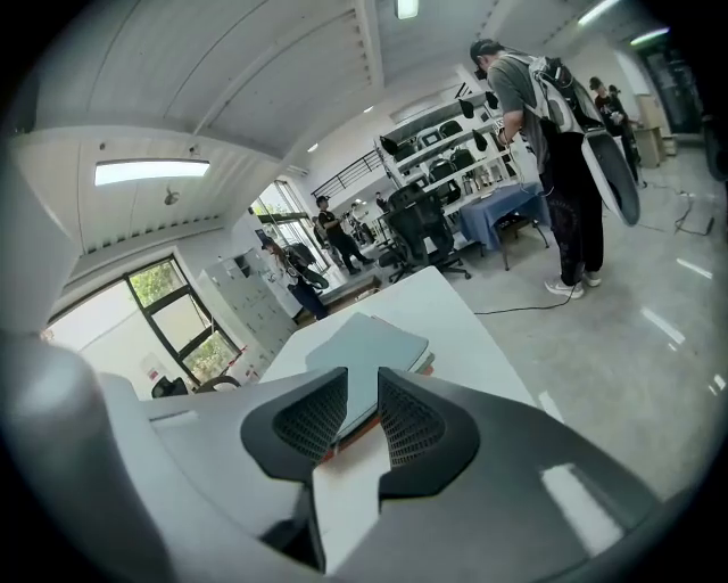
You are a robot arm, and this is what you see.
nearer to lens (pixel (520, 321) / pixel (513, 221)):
pixel (520, 321)
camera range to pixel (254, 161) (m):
2.1
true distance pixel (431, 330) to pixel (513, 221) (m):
2.0
